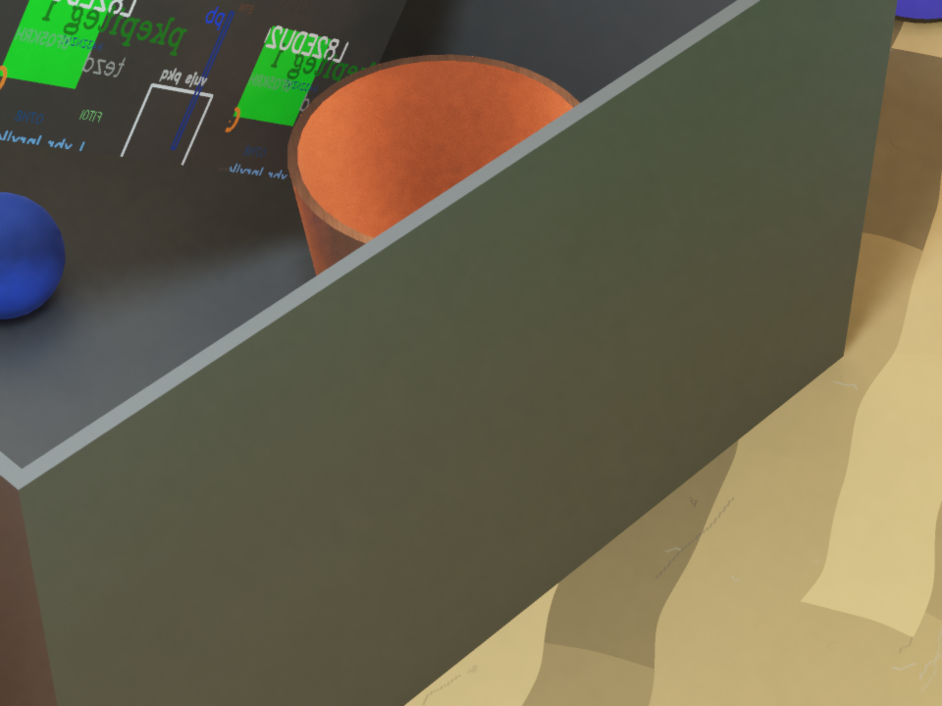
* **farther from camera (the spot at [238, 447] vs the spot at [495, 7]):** the spot at [495, 7]
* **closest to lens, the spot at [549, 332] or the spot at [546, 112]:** the spot at [549, 332]
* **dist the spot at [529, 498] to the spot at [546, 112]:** 12.5 centimetres
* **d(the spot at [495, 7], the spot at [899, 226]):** 15.2 centimetres
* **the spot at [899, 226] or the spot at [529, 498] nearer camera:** the spot at [529, 498]
